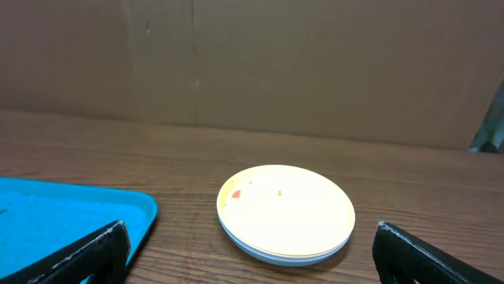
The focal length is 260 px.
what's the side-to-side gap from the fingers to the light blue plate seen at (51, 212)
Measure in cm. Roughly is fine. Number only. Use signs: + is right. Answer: -27
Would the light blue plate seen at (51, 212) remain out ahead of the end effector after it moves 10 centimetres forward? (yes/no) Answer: Yes
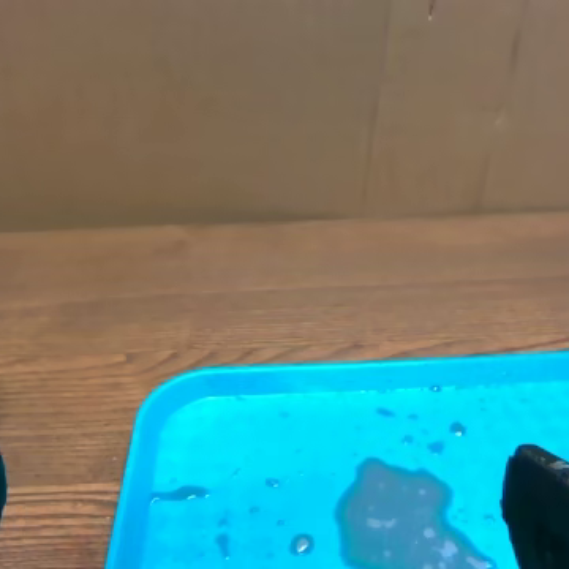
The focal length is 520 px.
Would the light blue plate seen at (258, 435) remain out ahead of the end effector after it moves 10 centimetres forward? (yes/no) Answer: Yes
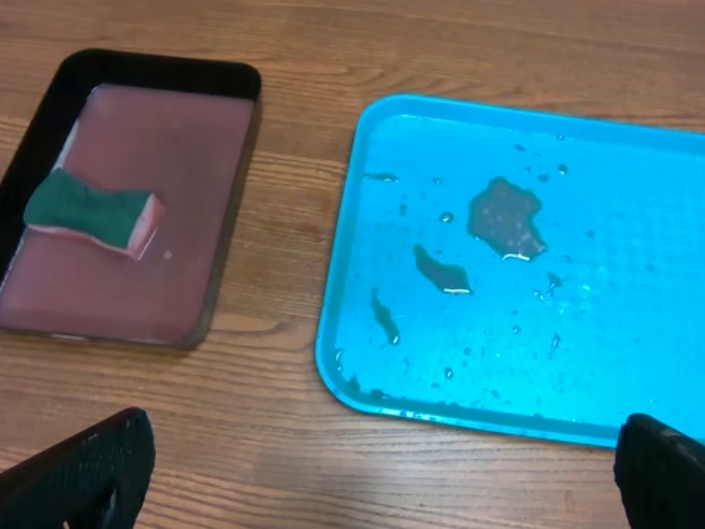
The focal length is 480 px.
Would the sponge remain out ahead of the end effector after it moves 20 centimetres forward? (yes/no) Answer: Yes
